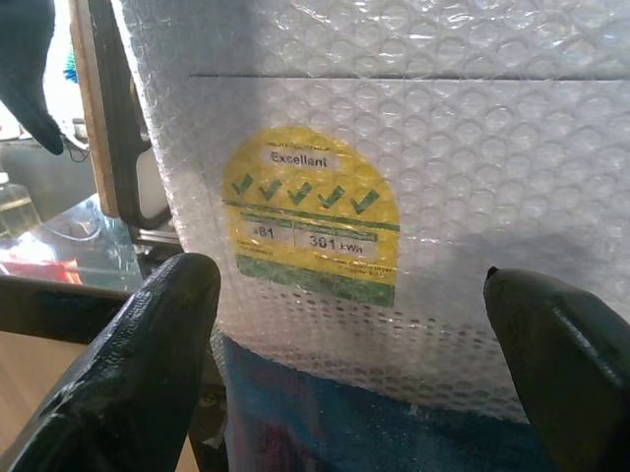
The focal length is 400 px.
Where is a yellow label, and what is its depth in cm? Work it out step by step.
Location: (312, 210)
Edges: (221, 188), (399, 229)
Size in the image = sqrt((399 - 221)^2 + (229 - 188)^2) = 183 px
Real size: about 8.1 cm
Depth = focal length * real size / size in the image = 400 * 8.1 / 183 = 17.7 cm
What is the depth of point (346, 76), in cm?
13.1
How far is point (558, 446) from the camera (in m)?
0.072
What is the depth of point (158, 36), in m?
0.147
